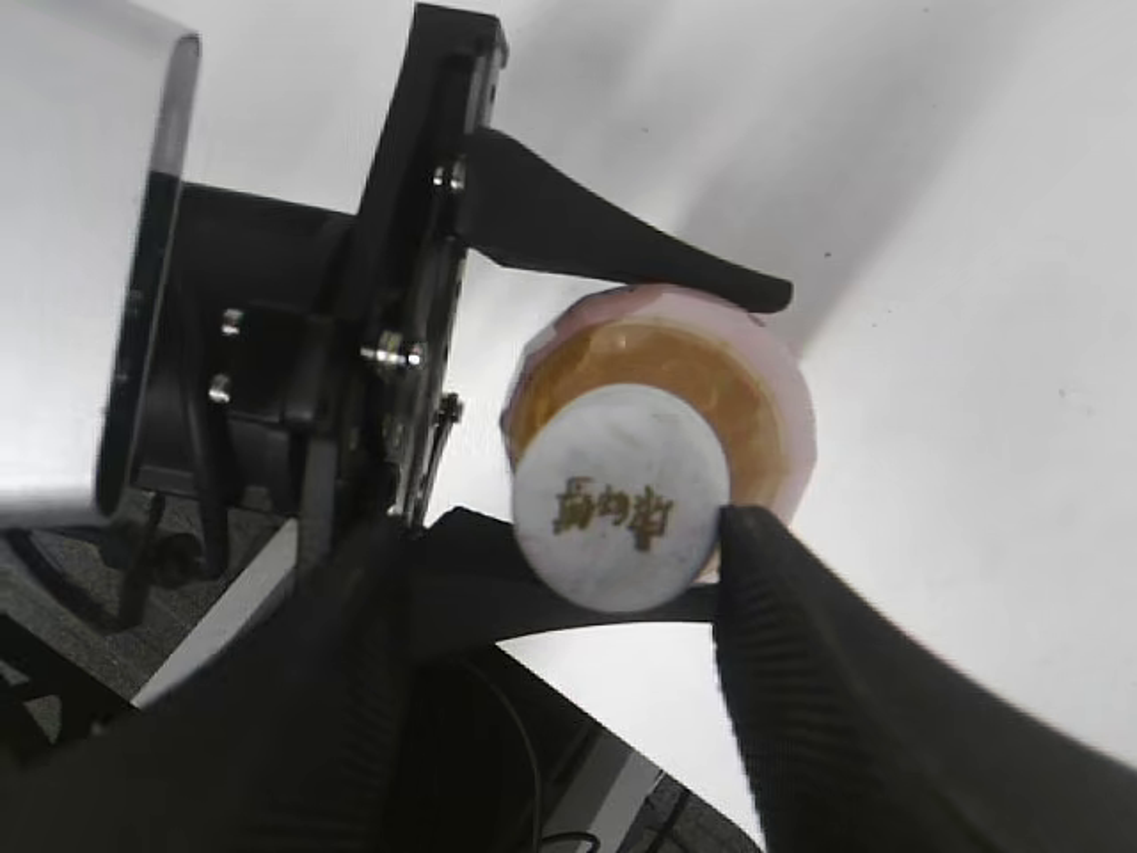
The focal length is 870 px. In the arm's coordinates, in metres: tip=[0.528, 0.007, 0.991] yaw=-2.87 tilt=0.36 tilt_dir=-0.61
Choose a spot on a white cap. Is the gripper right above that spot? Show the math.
White cap: pixel (622, 484)
Spot straight below the gripper: (564, 576)
Gap right in the picture ~ 0.008 m
Gap up in the picture ~ 0.013 m
Picture right, in the arm's axes = (cos(yaw), sin(yaw)) = (cos(-2.87), sin(-2.87)) = (-0.963, -0.268)
Picture up, in the arm's axes = (-sin(yaw), cos(yaw)) = (0.268, -0.963)
Move = gap right * picture right + gap up * picture up = 0.008 * (-0.963, -0.268) + 0.013 * (0.268, -0.963) = (-0.004, -0.015) m
Goal = tip + move = (0.528, 0.007) + (-0.004, -0.015) = (0.524, -0.008) m
Length of the move = sqrt((-0.004)**2 + (-0.015)**2) = 0.016 m
Lined up (within 0.02 m)? 0.016 < 0.02, so yes
